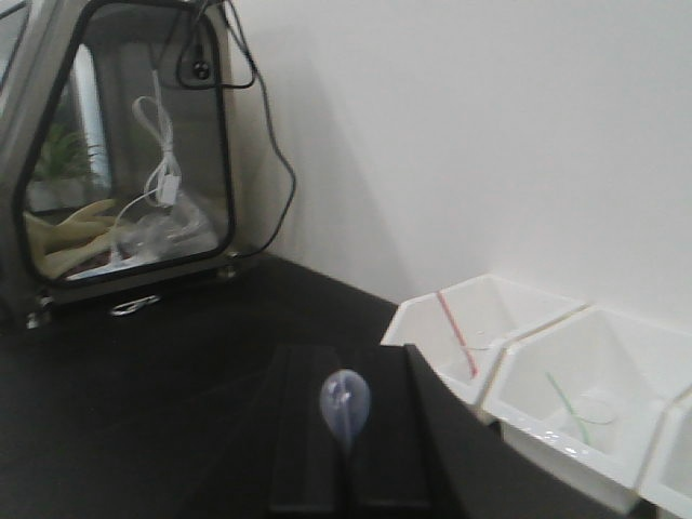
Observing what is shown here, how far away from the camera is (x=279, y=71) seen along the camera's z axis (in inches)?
45.24

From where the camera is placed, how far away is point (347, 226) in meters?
1.08

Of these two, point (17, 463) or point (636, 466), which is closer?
point (636, 466)

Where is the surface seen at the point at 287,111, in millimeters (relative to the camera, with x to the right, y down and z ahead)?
(-130, -283, 1158)

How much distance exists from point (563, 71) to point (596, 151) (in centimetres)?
11.0

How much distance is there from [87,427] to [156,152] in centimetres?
57.5

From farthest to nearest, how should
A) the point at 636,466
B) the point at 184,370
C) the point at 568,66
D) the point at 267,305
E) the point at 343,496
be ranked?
the point at 267,305 > the point at 184,370 > the point at 568,66 > the point at 636,466 > the point at 343,496

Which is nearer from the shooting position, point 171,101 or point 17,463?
point 17,463

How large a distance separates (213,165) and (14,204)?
1.215 ft

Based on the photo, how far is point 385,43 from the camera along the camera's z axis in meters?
0.90

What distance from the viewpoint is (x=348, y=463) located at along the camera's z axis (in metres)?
0.08

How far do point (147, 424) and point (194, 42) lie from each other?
0.69 metres

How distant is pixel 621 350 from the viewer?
26.53 inches

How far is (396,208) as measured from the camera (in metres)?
0.96

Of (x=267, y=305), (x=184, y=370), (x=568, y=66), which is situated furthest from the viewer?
(x=267, y=305)

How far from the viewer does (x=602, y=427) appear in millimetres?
582

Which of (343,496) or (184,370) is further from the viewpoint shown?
(184,370)

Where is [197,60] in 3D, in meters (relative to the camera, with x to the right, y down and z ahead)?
(-0.284, -0.347, 1.018)

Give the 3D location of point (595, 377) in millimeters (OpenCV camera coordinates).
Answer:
(313, 171, 679)

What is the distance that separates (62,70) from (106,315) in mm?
429

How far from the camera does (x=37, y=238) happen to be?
40.57 inches

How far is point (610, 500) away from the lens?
1.662ft

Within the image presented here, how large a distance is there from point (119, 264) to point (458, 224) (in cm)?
66.7
